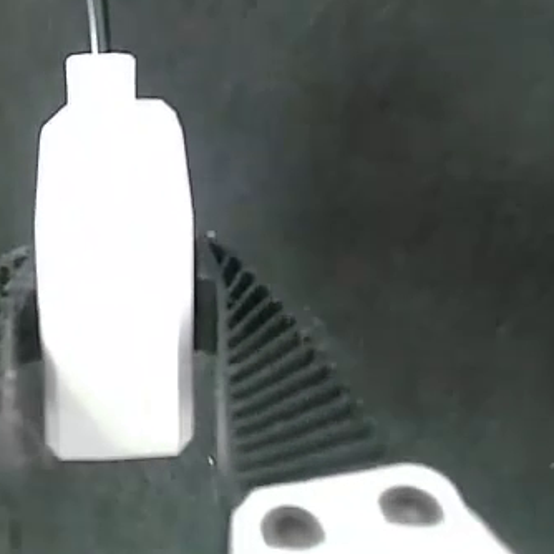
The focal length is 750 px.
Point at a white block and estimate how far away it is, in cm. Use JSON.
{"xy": [115, 277], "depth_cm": 11.5}
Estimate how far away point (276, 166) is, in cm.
18.3
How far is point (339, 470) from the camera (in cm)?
8.4
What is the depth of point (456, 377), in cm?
17.2
